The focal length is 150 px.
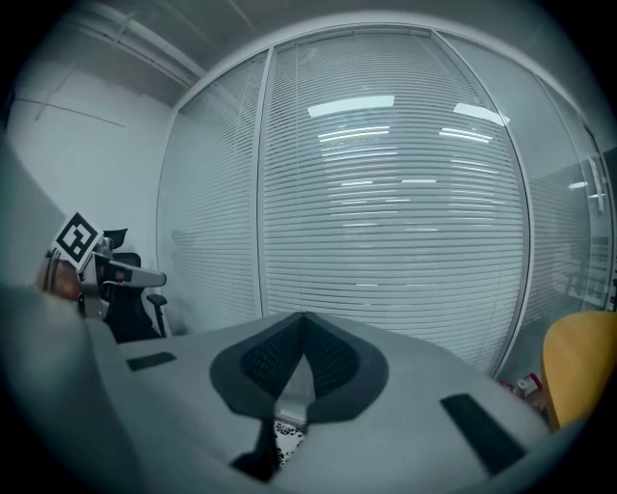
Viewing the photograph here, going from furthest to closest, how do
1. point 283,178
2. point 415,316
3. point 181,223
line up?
point 181,223, point 283,178, point 415,316

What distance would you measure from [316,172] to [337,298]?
42.3 centimetres

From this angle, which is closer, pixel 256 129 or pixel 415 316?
pixel 415 316

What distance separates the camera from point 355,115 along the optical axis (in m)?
0.401

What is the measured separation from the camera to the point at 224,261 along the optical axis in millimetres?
616

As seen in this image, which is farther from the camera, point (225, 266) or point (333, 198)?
point (225, 266)

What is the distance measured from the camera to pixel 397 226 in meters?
0.383

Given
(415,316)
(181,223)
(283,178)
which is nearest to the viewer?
(415,316)

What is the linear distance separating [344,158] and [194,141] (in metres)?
1.075

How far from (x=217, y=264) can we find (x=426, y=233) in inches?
33.19

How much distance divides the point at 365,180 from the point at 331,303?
1.328 feet

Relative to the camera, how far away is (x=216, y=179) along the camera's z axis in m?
0.629

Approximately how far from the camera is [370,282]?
0.414m

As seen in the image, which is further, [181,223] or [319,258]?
[181,223]

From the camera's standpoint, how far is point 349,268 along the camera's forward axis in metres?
0.435

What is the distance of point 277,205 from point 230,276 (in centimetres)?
38.2

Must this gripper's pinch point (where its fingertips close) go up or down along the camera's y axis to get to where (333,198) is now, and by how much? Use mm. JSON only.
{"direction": "up", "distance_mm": 199}

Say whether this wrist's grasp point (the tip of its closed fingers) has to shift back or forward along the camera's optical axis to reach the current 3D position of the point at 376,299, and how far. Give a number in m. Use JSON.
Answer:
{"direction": "forward", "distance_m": 0.301}

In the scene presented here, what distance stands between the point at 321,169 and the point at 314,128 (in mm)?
174

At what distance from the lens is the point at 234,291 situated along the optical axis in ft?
1.969

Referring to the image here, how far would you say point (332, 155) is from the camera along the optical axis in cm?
43.8

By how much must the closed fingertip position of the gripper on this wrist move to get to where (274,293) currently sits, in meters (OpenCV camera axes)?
(-0.127, 0.135, 0.424)

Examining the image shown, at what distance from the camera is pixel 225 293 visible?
2.044 feet

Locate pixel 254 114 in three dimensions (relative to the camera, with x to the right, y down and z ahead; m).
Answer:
(-0.266, -0.635, 0.546)

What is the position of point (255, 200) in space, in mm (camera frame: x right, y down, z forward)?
(-212, -176, 545)

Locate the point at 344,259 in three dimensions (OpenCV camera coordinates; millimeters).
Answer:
(109, 45, 440)

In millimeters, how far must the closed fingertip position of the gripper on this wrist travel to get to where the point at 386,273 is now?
375
